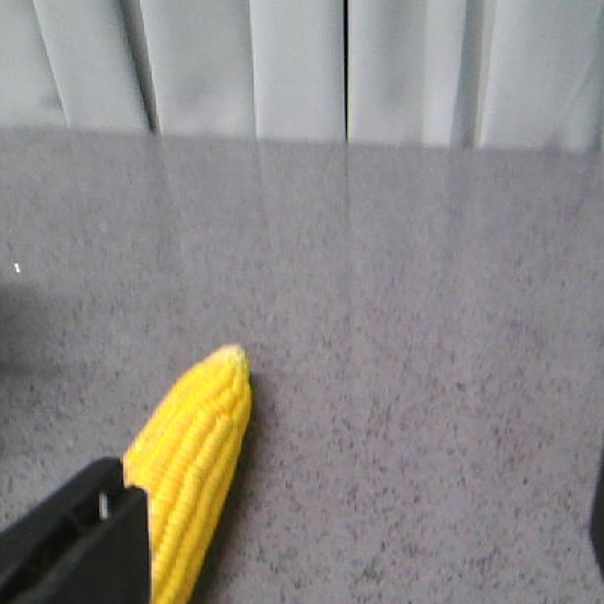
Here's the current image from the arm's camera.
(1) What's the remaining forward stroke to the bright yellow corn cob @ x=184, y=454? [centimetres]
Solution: 18.0
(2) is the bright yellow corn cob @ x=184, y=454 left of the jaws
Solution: yes
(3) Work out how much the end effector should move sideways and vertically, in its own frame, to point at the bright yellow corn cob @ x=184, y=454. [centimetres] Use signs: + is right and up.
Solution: (-7.7, -10.4)
